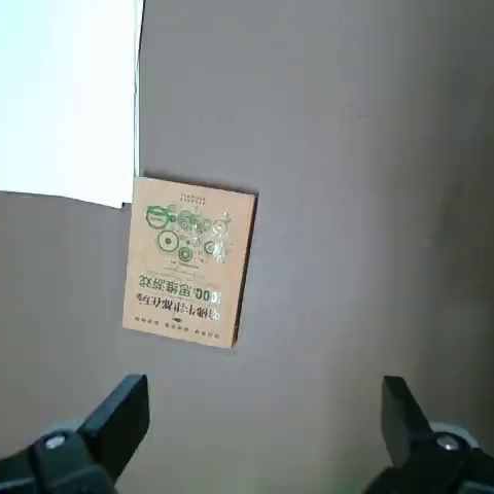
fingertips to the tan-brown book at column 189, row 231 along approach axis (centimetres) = 42
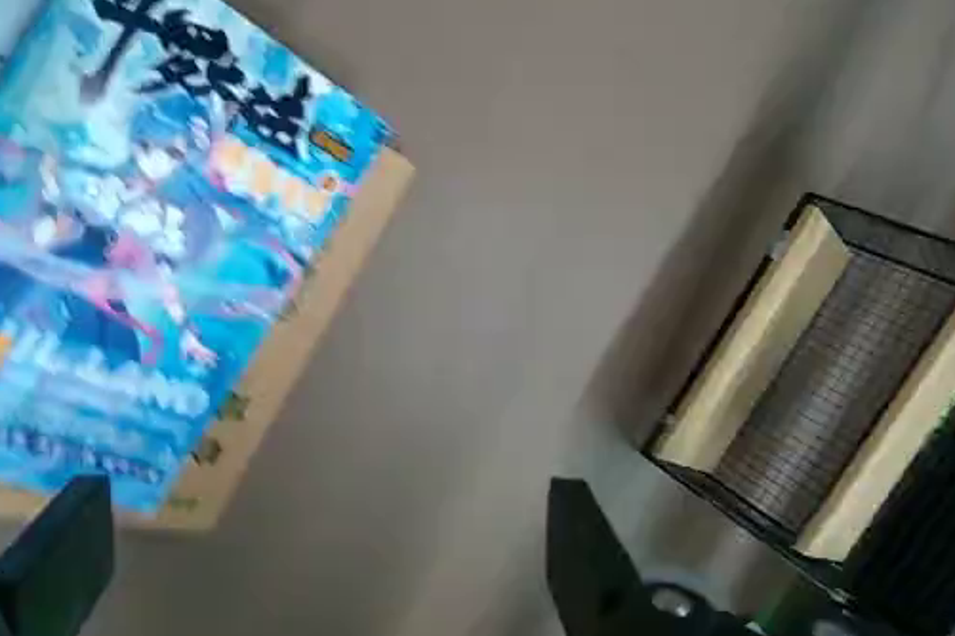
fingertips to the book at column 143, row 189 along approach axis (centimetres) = 14
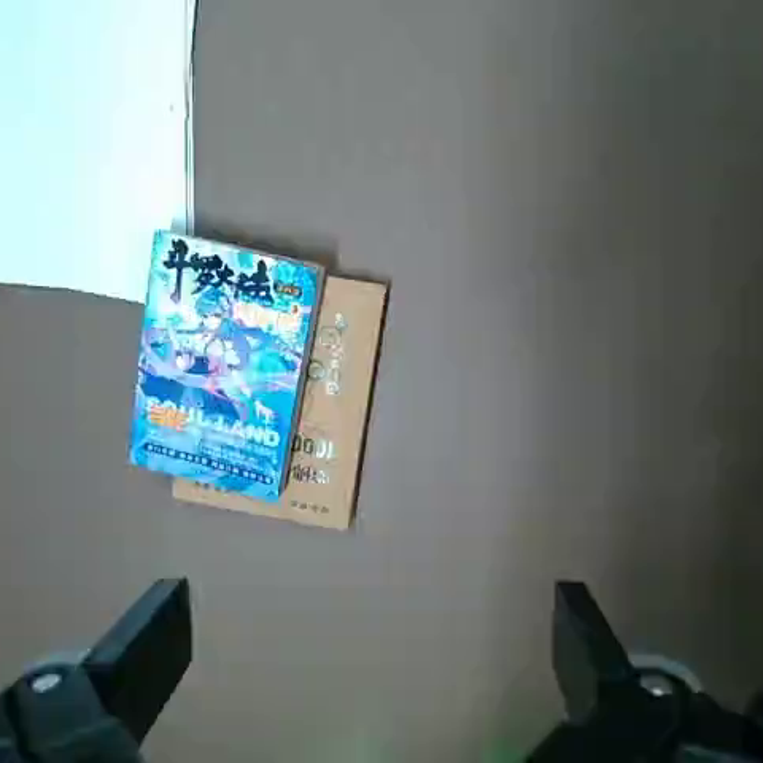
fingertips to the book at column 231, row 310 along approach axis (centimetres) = 37
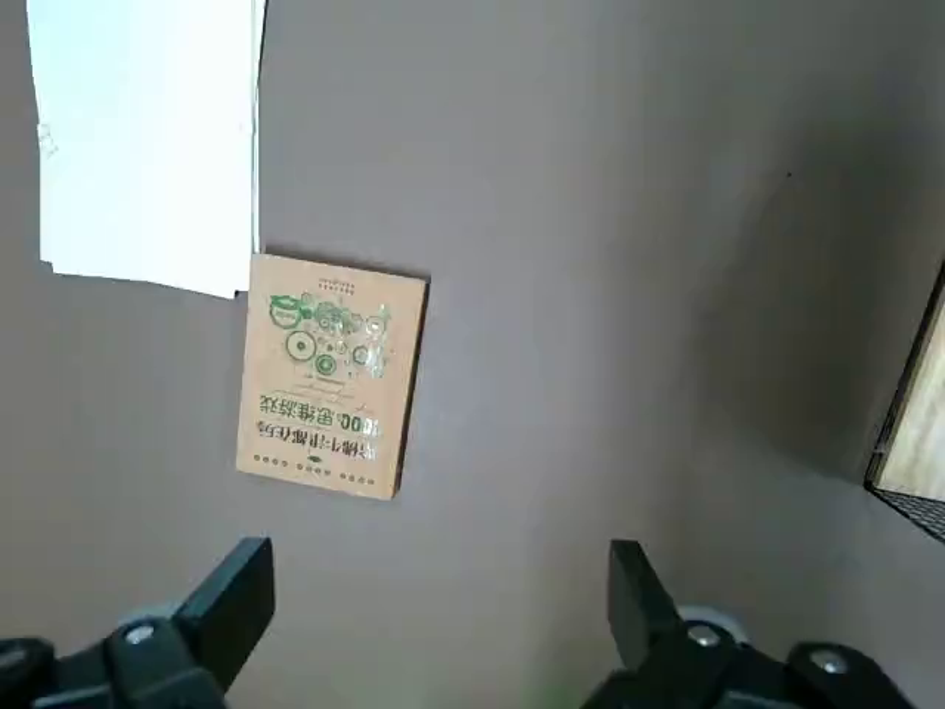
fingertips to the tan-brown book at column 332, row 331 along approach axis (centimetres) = 42
